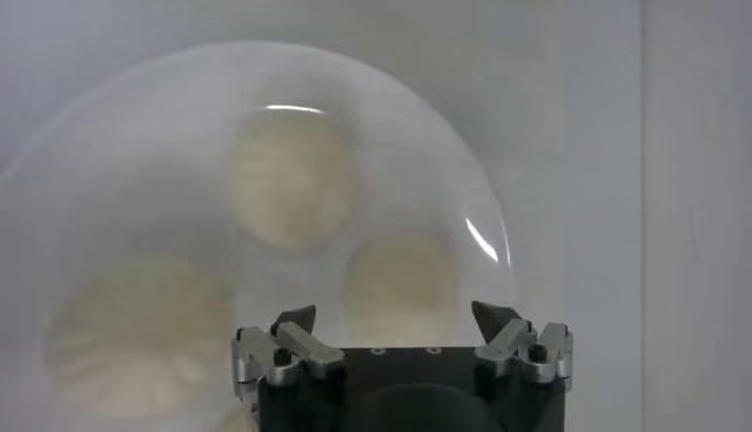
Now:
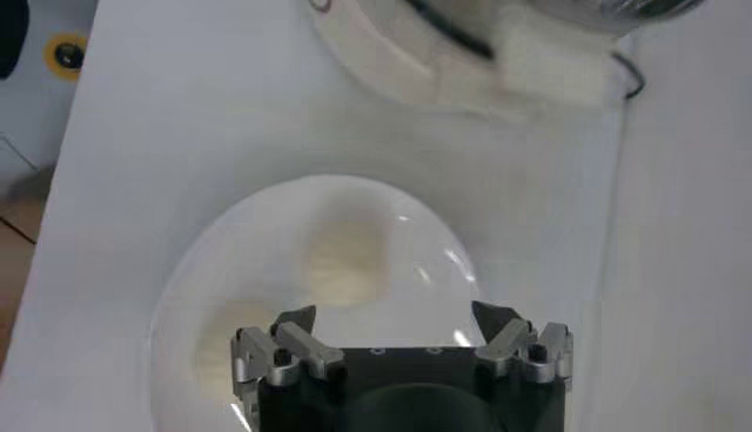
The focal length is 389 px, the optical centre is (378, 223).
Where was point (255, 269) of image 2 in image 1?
[155, 198]
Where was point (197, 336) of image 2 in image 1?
[68, 314]
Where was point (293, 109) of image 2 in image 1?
out of view
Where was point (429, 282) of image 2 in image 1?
[428, 198]
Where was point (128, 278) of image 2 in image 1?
out of view
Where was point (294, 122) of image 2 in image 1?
out of view
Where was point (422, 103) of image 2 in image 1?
out of view
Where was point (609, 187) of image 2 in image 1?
[639, 63]
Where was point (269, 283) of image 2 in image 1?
[183, 219]
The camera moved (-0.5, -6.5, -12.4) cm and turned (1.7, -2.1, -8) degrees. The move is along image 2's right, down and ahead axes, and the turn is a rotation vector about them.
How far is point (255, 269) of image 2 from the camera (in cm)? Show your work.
Same point in image 1: (155, 198)
Lens distortion: small
Without the rotation = (155, 198) rotated by (-1.7, 2.1, 8) degrees = (179, 181)
Parallax in y = 181 − 269 = -88 px
Pixels from centre = 181 − 223 = -42 px
Depth = (focal length × move down − pixels from centre × move ahead) / parallax = (389 × (-6.5) − (-42) × (-12.4)) / (-88) = (-2528.5 − 520.8) / (-88) = -3049.3 / (-88) = 34.7 cm
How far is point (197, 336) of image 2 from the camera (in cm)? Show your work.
Same point in image 1: (68, 314)
Lens distortion: small
Without the rotation = (68, 314) rotated by (-1.7, 2.1, 8) degrees = (79, 281)
Parallax in x = 79 − 197 = -118 px
Pixels from centre = 79 − 378 = -299 px
Depth = (focal length × move right − pixels from centre × move ahead) / parallax = (389 × (-0.5) − (-299) × (-12.4)) / (-118) = (-194.5 − 3707.6) / (-118) = -3902.1 / (-118) = 33.1 cm
